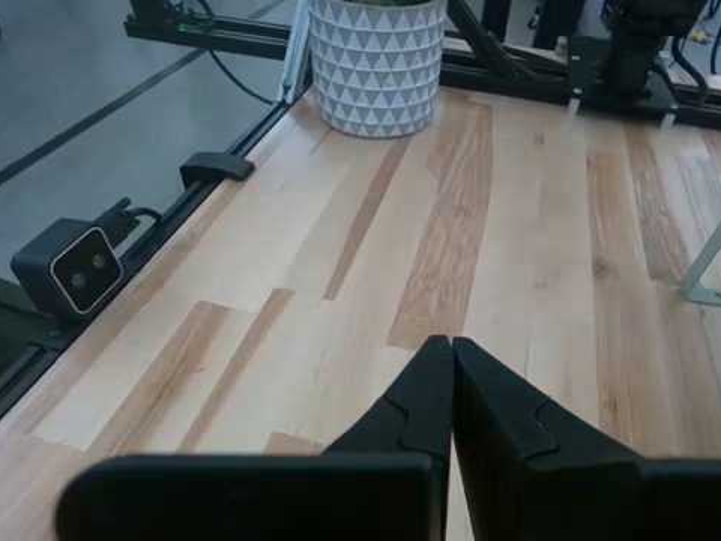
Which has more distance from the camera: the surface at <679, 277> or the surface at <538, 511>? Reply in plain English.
The surface at <679, 277>.
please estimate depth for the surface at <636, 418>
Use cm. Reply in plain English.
Around 27.0 cm.
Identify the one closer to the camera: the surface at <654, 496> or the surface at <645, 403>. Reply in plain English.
I'd say the surface at <654, 496>.
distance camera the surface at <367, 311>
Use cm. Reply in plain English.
33.0 cm from the camera.
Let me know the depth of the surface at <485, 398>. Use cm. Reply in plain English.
Looks like 7.2 cm.
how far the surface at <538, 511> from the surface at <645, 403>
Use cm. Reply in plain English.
Best guess: 27.7 cm.
